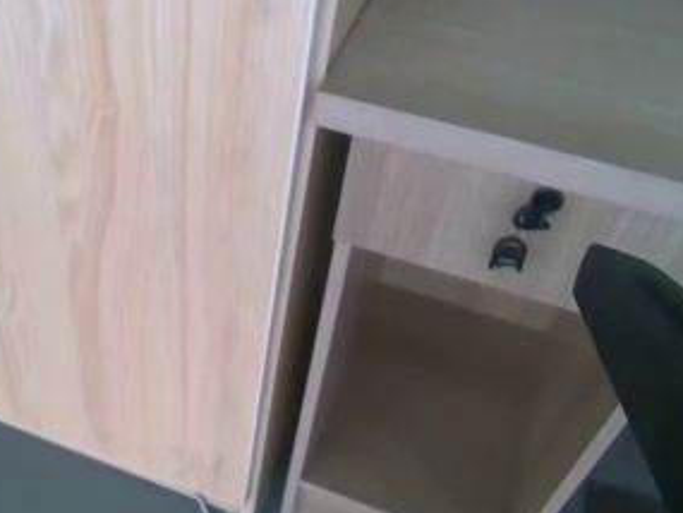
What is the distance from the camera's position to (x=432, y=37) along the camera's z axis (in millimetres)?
652

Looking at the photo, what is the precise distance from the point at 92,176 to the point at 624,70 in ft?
1.436

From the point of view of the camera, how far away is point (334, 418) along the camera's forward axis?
3.511ft

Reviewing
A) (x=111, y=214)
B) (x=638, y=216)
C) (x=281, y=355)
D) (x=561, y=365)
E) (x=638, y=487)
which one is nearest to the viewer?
(x=638, y=216)

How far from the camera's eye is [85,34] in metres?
0.596

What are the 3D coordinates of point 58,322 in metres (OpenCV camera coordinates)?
(-0.320, 0.075, 0.856)

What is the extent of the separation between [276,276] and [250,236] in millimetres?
49

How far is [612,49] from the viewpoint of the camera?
67.3 centimetres

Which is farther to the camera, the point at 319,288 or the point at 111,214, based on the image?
the point at 319,288

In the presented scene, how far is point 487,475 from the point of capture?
1055 millimetres

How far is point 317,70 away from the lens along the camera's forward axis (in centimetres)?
58.3

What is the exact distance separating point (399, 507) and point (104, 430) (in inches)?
15.33

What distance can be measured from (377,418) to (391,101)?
0.601 meters

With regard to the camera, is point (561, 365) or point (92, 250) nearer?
point (92, 250)

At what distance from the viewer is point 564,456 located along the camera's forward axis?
2.859 feet

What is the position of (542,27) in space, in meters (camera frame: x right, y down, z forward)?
(0.155, -0.180, 0.681)

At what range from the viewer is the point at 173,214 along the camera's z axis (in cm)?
69.7

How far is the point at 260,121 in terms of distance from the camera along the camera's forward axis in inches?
23.89

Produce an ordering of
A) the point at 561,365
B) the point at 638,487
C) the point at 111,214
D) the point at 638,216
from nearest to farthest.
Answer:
the point at 638,216 → the point at 111,214 → the point at 561,365 → the point at 638,487

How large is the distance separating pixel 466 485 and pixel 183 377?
0.413 meters

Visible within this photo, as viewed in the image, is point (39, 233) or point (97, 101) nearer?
point (97, 101)

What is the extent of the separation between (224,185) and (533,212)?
24.0 cm

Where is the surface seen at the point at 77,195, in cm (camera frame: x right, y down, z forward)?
(-24.5, -5.8, 71.3)
